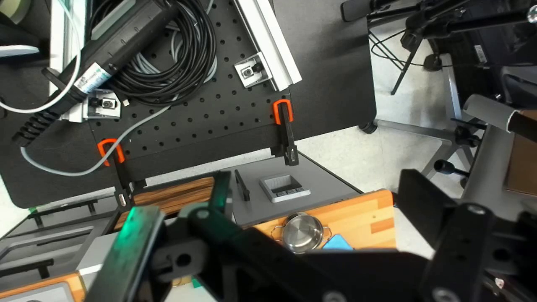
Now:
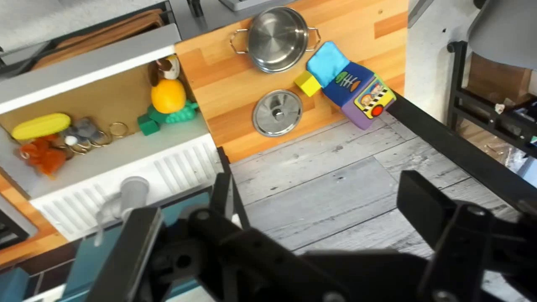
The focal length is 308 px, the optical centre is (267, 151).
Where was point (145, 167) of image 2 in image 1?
out of view
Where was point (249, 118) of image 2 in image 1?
hidden
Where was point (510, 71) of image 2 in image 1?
hidden
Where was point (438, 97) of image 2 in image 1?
hidden
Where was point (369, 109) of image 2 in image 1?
hidden
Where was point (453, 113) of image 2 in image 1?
hidden
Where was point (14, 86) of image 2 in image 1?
hidden
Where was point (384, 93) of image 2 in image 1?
hidden
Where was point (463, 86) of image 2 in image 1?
hidden
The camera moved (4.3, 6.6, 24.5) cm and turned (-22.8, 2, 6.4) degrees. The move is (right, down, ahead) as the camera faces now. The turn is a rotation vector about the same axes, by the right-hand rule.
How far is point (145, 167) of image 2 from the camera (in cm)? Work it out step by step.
In image 1: out of view, so can't triangulate
Depth by eye: about 54.2 cm
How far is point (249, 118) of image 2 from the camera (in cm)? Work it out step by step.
In image 1: hidden, so can't triangulate
Depth by eye: about 54.6 cm
